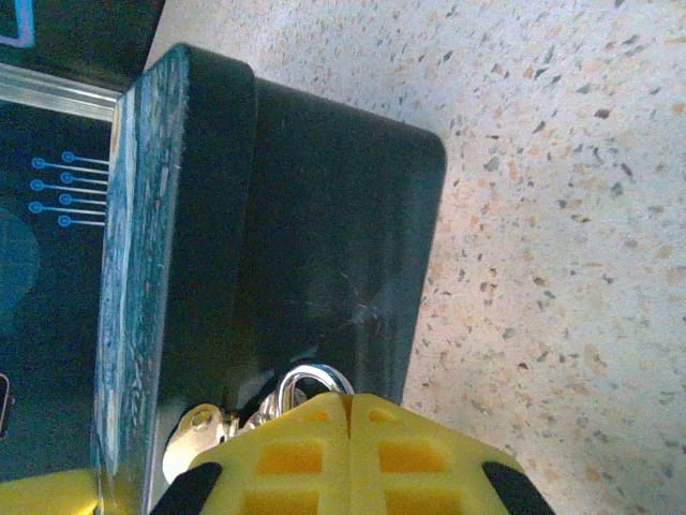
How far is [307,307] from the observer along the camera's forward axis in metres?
0.106

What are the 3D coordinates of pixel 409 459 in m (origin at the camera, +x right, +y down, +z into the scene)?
(0.011, 0.035, 0.073)

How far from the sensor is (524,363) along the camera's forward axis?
98 millimetres

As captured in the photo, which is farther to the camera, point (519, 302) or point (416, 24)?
point (416, 24)

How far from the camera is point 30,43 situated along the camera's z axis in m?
0.600

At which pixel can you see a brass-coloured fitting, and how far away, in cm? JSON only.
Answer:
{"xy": [198, 421], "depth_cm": 9.3}

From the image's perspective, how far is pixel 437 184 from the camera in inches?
4.77

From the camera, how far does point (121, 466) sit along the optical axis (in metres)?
0.119

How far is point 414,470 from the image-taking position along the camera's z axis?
0.240 ft

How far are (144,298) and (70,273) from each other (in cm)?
69.1

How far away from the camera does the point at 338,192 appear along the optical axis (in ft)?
0.342

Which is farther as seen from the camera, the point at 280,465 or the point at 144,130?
the point at 144,130

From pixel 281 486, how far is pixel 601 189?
8.3 cm

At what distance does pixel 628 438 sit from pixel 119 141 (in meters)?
0.173

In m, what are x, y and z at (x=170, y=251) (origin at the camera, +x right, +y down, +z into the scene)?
(-0.034, -0.002, 0.082)

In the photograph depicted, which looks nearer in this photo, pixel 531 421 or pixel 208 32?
pixel 531 421

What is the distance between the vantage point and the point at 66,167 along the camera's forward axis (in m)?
0.692

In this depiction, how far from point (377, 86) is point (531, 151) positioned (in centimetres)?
7.1
